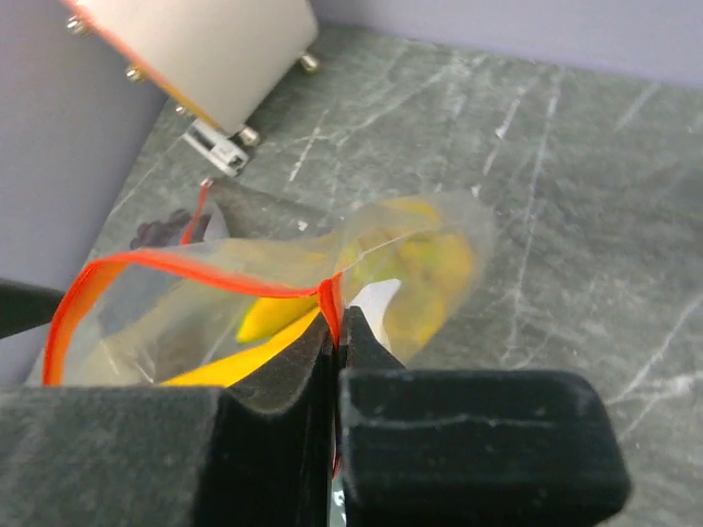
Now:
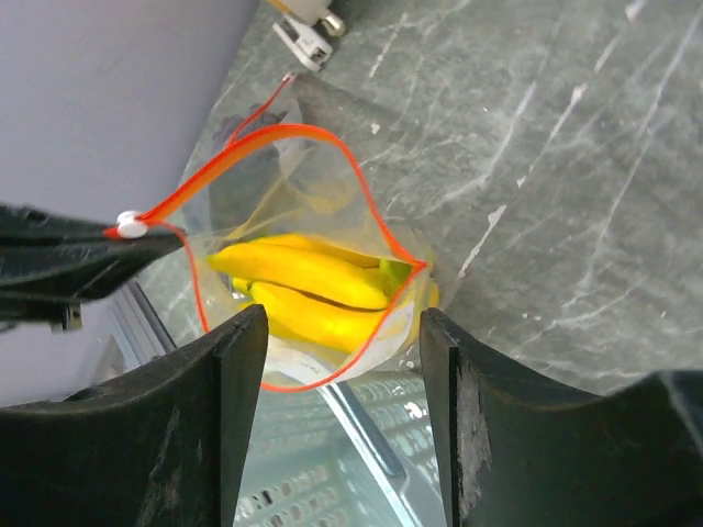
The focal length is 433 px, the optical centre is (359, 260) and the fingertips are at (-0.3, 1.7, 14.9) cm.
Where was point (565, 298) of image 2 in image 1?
[500, 353]
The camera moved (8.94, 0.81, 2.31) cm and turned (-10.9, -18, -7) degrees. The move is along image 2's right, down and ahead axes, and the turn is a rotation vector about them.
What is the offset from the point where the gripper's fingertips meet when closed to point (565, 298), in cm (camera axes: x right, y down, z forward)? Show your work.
Same point in image 1: (500, 353)
Lens distortion: small
Without the rotation = (500, 353) rotated by (10.9, 18, 7) degrees = (657, 305)
Shift in x = 657 - 565 = 92 px
Pixels from centre = 657 - 359 = 298 px
Depth = (focal length * move right - pixels from centre * move ahead) / shift = (433 * 8.94 - 298 * 2.31) / 92 = (3871.02 - 688.38) / 92 = 3182.64 / 92 = 34.6 cm
Right of the camera = (x - centre x) * depth / focal length = (565 - 359) * 34.6 / 433 = 16.5 cm
Down from the camera = (y - centre y) * depth / focal length = (298 - 260) * 34.6 / 433 = 3.0 cm
Offset = (right, down, depth) - fingertips = (16.5, 3.0, 34.6) - (-0.3, 1.7, 14.9) = (16.8, 1.3, 19.7) cm
Between the fingers? no
